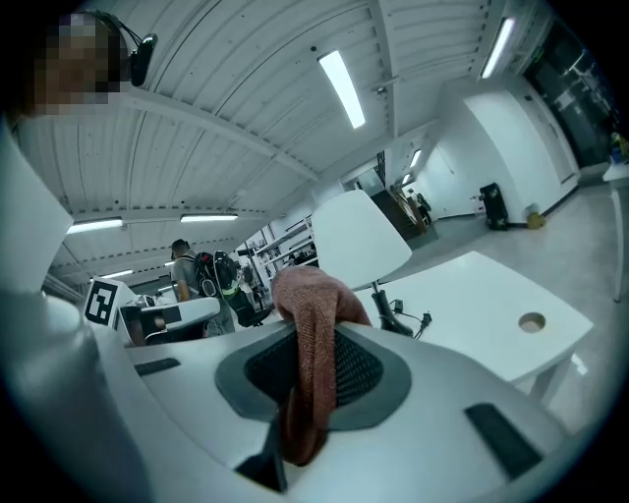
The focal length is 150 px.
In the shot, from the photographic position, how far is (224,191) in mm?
2569

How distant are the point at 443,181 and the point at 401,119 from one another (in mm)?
2404

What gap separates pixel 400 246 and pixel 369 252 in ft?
0.209

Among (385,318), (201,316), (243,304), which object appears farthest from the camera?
(243,304)

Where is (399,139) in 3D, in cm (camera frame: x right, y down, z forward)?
(192.1, -245.4, 267.0)

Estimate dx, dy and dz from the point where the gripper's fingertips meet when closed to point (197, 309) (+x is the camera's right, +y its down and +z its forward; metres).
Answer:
(-0.142, 0.026, 0.043)

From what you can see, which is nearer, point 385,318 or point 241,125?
point 385,318

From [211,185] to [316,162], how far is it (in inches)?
86.30

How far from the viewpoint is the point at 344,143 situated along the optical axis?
2686 mm

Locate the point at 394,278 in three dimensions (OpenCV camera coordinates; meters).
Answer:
(1.553, 0.608, 2.667)

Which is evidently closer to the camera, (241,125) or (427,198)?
(241,125)

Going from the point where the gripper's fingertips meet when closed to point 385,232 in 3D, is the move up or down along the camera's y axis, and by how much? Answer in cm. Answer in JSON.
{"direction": "up", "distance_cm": 8.1}

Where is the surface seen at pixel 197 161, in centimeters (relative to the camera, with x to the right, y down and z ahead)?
(-169.7, -123.7, 161.7)

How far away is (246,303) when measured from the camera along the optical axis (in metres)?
2.718

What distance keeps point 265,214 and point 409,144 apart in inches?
185.42

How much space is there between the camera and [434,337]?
253mm

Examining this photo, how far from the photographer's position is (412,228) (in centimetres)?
464.2

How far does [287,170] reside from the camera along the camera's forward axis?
2.900 meters

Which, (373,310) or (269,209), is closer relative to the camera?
(373,310)

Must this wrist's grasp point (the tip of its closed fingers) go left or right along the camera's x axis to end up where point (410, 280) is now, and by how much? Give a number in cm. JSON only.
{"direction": "right", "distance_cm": 45.3}

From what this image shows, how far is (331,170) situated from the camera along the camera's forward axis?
10.976 feet

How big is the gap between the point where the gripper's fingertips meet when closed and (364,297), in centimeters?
68.3

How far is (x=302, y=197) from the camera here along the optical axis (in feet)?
12.491

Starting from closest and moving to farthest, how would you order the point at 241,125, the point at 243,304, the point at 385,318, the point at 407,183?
the point at 385,318, the point at 241,125, the point at 243,304, the point at 407,183

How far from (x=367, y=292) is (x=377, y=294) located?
47.5cm

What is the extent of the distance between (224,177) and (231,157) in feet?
1.532

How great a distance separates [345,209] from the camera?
0.928 feet
